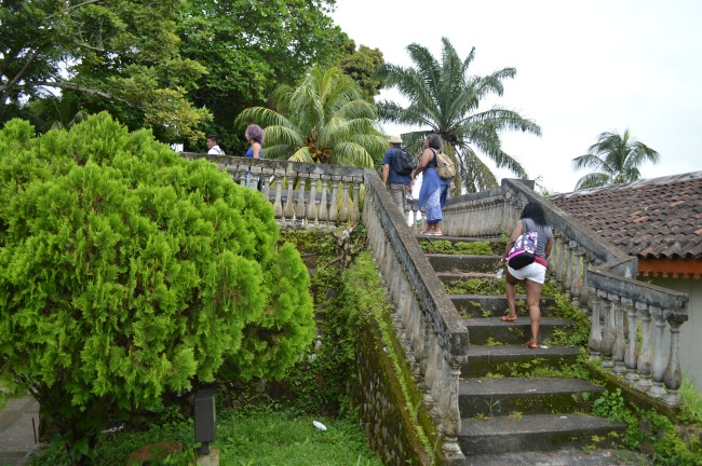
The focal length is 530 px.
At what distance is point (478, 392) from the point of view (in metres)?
4.48

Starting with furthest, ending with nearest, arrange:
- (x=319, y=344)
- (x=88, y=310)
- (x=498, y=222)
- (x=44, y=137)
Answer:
(x=498, y=222) > (x=319, y=344) > (x=44, y=137) > (x=88, y=310)

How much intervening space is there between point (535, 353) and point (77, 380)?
3918mm

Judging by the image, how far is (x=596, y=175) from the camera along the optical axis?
30.5 m

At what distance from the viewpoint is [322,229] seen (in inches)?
274

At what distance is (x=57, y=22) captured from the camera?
11539 mm

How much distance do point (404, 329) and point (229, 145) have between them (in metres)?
16.4

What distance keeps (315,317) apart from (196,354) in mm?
3118

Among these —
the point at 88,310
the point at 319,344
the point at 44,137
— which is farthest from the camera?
the point at 319,344

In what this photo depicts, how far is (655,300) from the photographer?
424cm

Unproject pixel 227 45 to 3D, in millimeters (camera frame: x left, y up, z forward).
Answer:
(4103, 6218, 17469)

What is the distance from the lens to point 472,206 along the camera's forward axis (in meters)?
8.77

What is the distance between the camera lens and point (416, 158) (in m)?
23.7

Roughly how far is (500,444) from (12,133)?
173 inches

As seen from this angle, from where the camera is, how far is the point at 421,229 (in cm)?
941

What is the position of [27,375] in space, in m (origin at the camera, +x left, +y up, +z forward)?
(2.12, -0.94, 3.45)

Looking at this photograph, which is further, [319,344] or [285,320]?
[319,344]

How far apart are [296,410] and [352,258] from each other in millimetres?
1960

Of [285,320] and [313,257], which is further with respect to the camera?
[313,257]

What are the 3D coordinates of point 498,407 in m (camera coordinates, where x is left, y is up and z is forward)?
(-1.24, -1.47, 4.44)

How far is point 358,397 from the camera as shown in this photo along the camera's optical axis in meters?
5.72

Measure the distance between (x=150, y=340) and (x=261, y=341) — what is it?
934mm

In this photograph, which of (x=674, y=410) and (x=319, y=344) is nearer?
(x=674, y=410)
